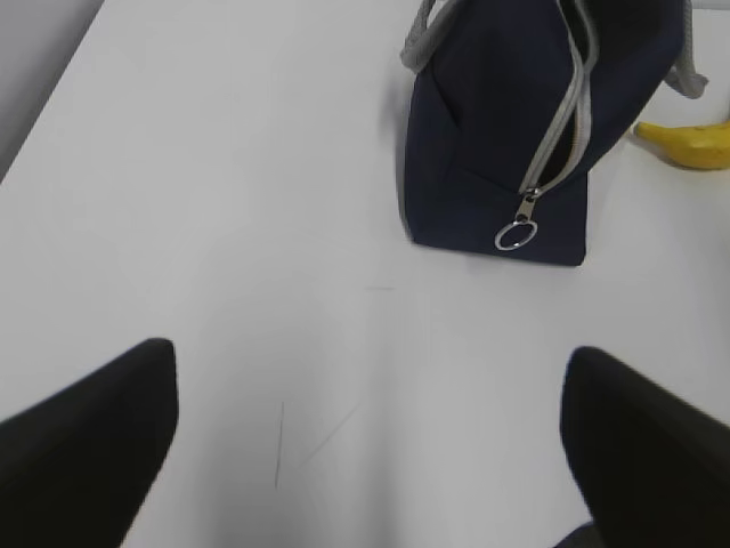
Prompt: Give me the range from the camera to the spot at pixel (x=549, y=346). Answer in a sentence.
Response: Seen from the camera, the spot at pixel (x=549, y=346) lies at a depth of 408 mm.

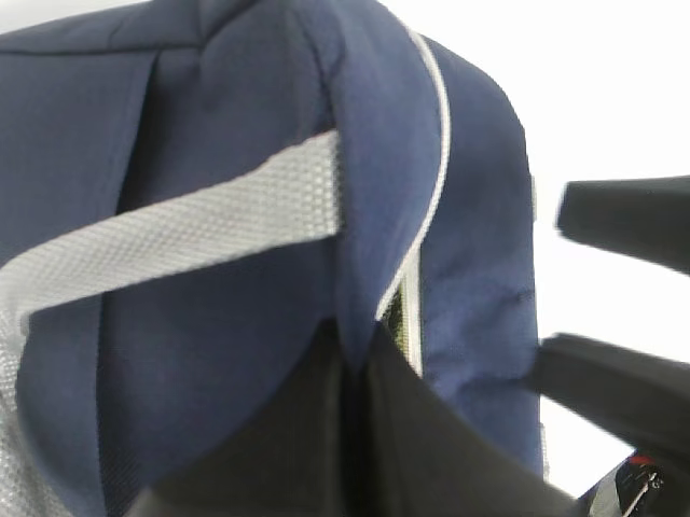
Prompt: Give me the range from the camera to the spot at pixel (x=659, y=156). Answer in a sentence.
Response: Seen from the camera, the spot at pixel (x=659, y=156) lies at a depth of 624 mm.

